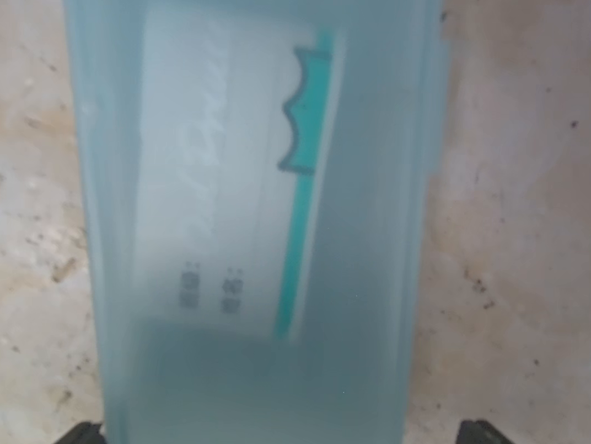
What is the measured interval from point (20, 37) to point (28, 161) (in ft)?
0.089

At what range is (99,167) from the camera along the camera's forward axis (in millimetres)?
91

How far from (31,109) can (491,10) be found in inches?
4.47

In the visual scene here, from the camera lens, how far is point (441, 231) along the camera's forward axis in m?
0.100

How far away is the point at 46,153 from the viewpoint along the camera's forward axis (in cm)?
9.0

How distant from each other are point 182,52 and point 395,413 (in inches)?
4.26

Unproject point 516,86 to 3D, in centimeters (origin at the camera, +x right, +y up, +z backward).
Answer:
(5.5, 3.1, -9.3)

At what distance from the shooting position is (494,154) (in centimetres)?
9.7

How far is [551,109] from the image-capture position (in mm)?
95

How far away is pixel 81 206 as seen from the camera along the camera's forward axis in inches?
3.68

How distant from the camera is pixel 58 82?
0.087 m

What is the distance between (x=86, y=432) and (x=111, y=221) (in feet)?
0.152

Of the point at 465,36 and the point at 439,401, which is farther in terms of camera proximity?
the point at 439,401

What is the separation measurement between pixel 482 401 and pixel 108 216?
0.116 m

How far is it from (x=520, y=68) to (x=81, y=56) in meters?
0.106

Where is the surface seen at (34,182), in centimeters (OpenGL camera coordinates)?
(-6.7, 0.9, -9.2)

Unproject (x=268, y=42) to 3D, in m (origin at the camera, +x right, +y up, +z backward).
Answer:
(-0.006, 0.039, -0.086)

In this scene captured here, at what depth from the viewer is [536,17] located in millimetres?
90

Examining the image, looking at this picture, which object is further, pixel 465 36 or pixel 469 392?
pixel 469 392

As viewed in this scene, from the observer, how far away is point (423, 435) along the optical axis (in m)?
0.113
